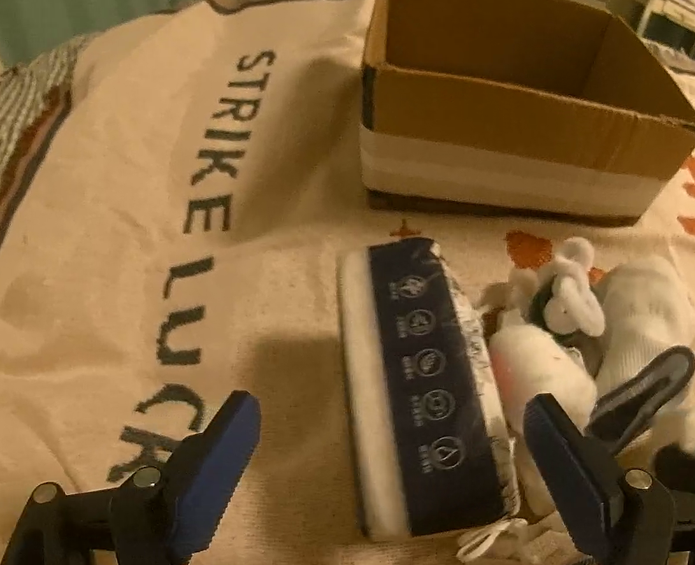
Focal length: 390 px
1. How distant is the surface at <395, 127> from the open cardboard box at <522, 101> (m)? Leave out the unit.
0.068
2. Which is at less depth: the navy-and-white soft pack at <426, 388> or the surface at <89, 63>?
navy-and-white soft pack at <426, 388>
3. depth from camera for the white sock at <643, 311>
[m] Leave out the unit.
0.155
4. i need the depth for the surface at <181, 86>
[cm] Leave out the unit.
33.8
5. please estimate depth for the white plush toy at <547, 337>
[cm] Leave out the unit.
15.0
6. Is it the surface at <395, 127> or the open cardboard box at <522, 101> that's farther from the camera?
surface at <395, 127>
